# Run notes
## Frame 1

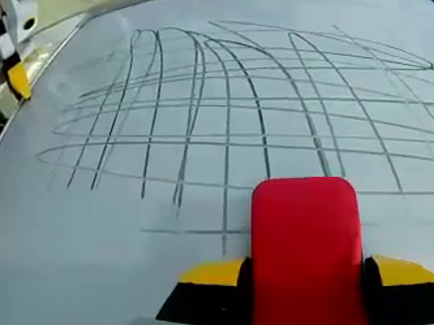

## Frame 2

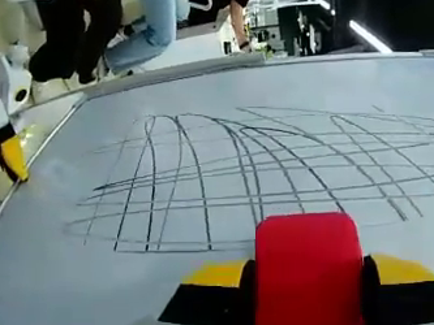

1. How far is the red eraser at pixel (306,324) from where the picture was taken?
9.6cm
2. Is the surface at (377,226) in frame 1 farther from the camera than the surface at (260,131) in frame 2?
no
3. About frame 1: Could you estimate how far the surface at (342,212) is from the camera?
12.2cm
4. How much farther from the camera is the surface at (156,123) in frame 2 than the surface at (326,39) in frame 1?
7.8cm
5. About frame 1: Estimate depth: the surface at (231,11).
28.1cm
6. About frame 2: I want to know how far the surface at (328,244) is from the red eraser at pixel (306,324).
4.1cm
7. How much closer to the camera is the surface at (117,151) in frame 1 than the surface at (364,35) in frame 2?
286.3cm
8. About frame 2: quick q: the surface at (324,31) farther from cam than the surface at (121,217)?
yes
